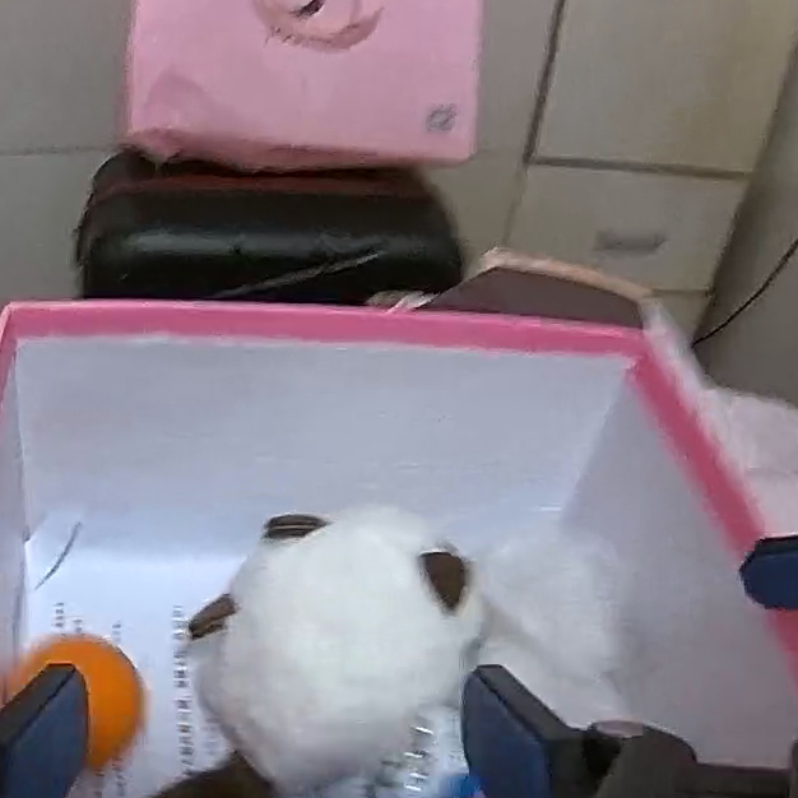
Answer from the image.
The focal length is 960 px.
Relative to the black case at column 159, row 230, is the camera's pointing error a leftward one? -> no
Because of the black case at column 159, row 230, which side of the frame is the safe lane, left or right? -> right
